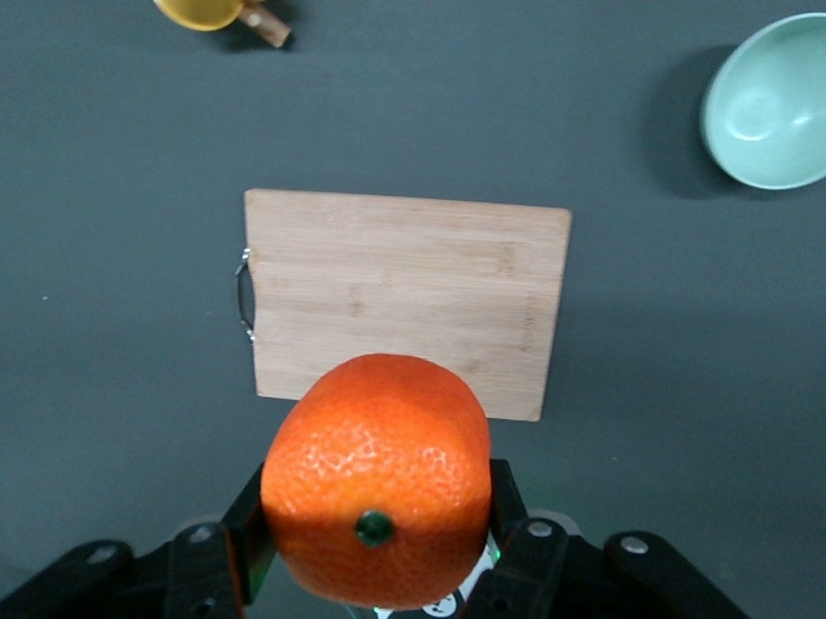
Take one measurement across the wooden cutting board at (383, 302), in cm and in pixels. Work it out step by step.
Actual span ≈ 32.3 cm
Edge pixels: (255, 293), (555, 315)
Span in the image = √((555 - 255)² + (315 - 293)²) = 301 px
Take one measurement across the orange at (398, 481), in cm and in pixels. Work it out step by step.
Actual span ≈ 6.0 cm
Edge pixels: (262, 470), (489, 489)
Span in the image = √((489 - 262)² + (489 - 470)²) = 228 px
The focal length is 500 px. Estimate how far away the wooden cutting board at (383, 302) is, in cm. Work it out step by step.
Depth = focal length · actual span / span in the image = 500 · 32.3 / 301 = 53.7 cm
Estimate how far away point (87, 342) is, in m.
0.594
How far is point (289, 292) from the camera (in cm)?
54.0
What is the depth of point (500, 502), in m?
0.132
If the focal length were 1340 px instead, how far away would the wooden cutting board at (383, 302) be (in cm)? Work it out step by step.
Depth = focal length · actual span / span in the image = 1340 · 32.3 / 301 = 143.8 cm
